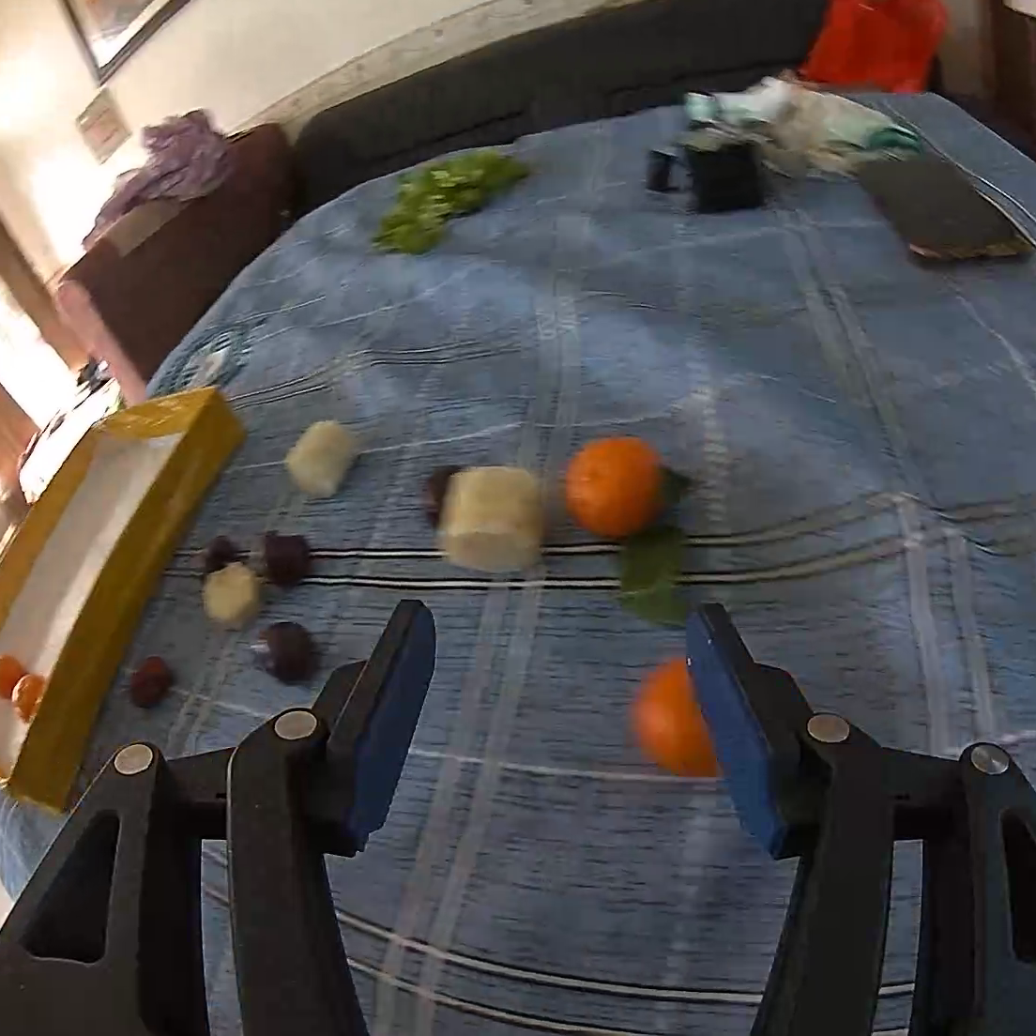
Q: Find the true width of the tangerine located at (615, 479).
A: 1.5 in
